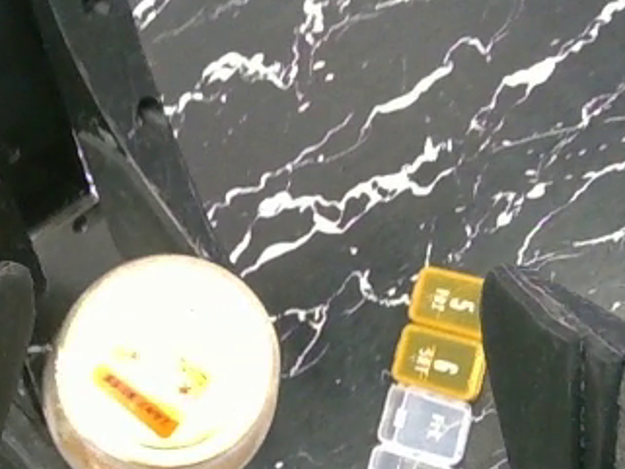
Input: Point 563,273 to point 425,290, how far? I need it in inches.
Output: 2.7
Input: Estimate depth: point 195,417. I need it in inches.
Output: 5.6
Input: Next: depth of point 563,273 minus depth of point 106,382. I need it in inches.
Output: 9.2
Input: Is the gap between the camera and point 106,28 smaller than 3 inches? Yes or no?
Output: no
Input: What's the distance from my viewpoint to point 565,283? I need it in inches.
Output: 14.9
Input: Camera distance of point 425,290? I need it in inches.
Output: 14.9
Input: Next, the distance between point 106,28 and point 106,382. I need it in inches.
Output: 3.8
